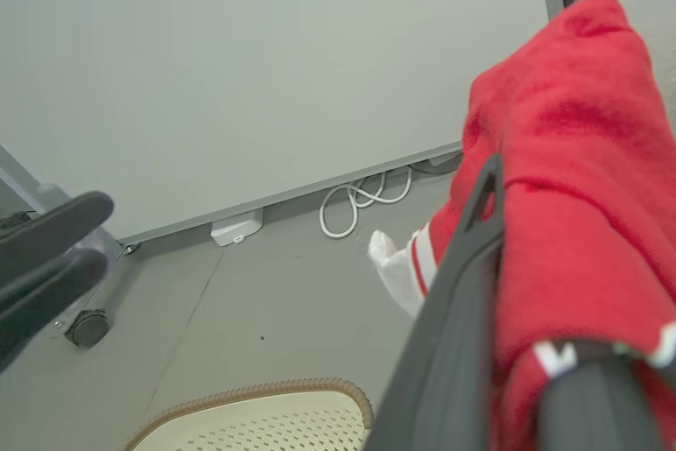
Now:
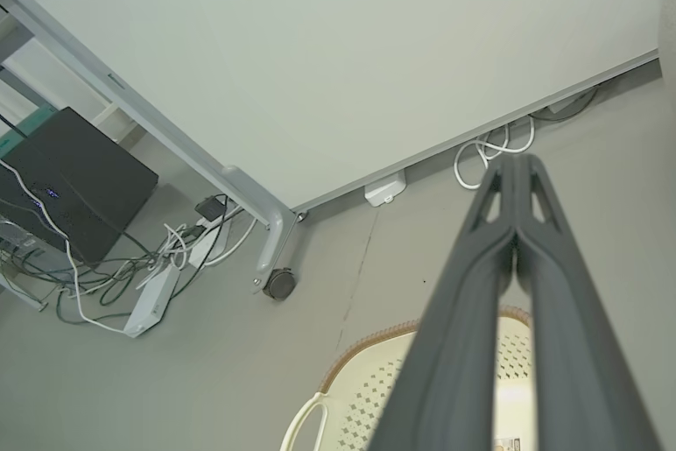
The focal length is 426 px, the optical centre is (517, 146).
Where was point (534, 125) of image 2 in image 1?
[411, 176]
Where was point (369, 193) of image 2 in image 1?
[217, 231]
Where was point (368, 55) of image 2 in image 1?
[237, 85]
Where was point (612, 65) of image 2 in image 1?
hidden
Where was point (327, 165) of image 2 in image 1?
[171, 195]
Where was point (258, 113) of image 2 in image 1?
[94, 129]
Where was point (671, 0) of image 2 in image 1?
hidden
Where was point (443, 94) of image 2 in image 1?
[317, 135]
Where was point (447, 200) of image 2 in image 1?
[305, 246]
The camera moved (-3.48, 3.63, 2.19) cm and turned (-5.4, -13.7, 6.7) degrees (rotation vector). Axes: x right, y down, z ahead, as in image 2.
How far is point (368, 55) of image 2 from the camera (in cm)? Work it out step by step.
In image 1: (237, 85)
Lens distortion: small
Without the rotation = (237, 85) rotated by (5.4, 13.7, -6.7) degrees = (356, 77)
Disparity in y = 77 − 55 = 22 px
Pixels from centre = 77 − 146 = -69 px
Depth = (focal length × move down − pixels from centre × move ahead) ÷ disparity = (426 × 3.63 − (-69) × 2.19) ÷ 22 = (1546.38 − (-151.11)) ÷ 22 = 1697.49 ÷ 22 = 77.2 cm
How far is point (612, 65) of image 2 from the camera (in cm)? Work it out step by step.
In image 1: hidden, so can't triangulate
Estimated depth ≈ 81.7 cm
